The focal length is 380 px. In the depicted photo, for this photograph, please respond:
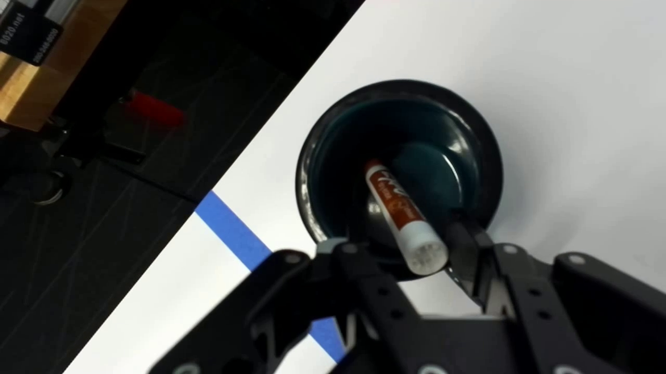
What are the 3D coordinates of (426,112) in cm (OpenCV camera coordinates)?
(4.8, -4.0, 20.1)

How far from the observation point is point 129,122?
1397 mm

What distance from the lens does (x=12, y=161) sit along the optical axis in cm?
156.7

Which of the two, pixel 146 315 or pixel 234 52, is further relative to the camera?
pixel 234 52

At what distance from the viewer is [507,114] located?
0.27 meters

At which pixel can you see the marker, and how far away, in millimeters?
(397, 202), 189 millimeters

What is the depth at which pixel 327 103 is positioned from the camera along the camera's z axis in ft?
1.01

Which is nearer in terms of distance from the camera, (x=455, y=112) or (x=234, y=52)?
(x=455, y=112)

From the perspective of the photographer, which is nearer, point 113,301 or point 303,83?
point 303,83

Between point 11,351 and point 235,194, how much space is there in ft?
5.61

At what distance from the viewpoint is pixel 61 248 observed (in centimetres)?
144.4

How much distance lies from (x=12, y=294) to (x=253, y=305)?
1.88 meters

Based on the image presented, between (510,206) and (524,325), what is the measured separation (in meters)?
0.19

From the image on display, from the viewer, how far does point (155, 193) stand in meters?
1.37

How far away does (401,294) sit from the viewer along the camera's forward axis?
3.77 inches

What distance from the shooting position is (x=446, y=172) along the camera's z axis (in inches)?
9.15

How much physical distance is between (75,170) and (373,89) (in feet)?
5.38

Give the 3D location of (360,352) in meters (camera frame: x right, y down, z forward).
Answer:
(0.006, 0.037, 0.086)
